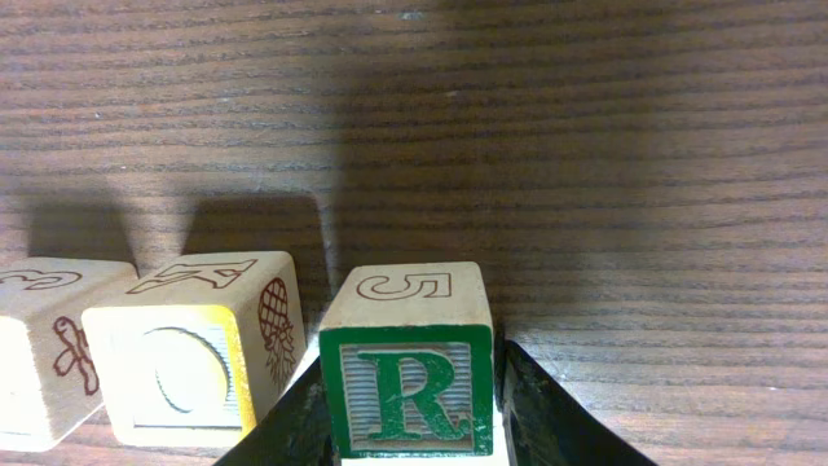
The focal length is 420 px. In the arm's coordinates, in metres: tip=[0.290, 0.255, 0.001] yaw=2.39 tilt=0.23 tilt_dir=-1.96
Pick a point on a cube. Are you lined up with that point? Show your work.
Cube: at (406, 322)
Spot straight below the gripper: (408, 385)
Offset right in the picture ≈ 0.002 m
Offset up in the picture ≈ 0.025 m
Picture right, in the arm's axes = (cos(yaw), sin(yaw)) = (cos(2.39), sin(2.39)) = (-0.731, 0.683)
Picture up, in the arm's axes = (-sin(yaw), cos(yaw)) = (-0.683, -0.731)
Move = offset right * picture right + offset up * picture up = 0.002 * (-0.731, 0.683) + 0.025 * (-0.683, -0.731) = (-0.019, -0.017) m
Target = tip + move = (0.290, 0.255) + (-0.019, -0.017) = (0.271, 0.238) m
Distance to move = sqrt((-0.019)^2 + (-0.017)^2) = 0.025 m
Lined up (within 0.02 m)? 0.025 >= 0.02, so no
